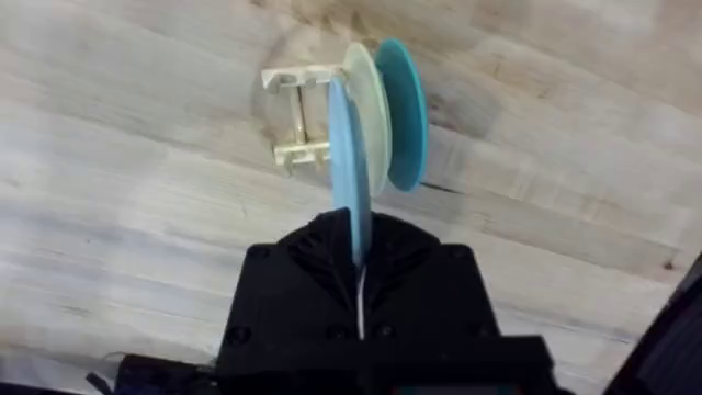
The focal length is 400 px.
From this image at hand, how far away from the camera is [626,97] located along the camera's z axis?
390 mm

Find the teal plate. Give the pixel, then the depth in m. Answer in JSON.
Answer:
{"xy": [405, 110], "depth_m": 0.274}

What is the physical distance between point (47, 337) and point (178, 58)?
32.4 cm

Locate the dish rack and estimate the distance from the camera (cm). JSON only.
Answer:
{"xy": [297, 121], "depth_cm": 36.0}

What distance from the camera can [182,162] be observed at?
1.205ft

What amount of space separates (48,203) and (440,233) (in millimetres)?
376

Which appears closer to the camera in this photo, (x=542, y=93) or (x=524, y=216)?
(x=542, y=93)

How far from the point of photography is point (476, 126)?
384 mm

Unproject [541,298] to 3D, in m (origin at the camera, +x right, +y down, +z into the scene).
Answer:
(0.217, 0.125, 0.469)

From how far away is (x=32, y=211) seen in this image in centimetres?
36.8

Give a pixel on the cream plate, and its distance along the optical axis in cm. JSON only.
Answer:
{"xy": [371, 115], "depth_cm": 27.6}

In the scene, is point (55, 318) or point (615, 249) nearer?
point (55, 318)

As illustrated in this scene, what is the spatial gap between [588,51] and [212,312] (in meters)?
0.453

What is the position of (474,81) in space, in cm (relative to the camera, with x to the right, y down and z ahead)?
(10.9, -10.1, 36.9)

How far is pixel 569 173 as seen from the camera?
413 millimetres

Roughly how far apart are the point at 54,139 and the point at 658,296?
26.33 inches

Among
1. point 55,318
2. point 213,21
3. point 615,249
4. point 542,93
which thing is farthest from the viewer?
point 615,249

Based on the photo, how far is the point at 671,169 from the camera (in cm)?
42.5

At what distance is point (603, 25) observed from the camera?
363mm

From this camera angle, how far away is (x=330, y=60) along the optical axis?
13.75 inches

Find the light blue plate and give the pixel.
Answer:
(351, 165)
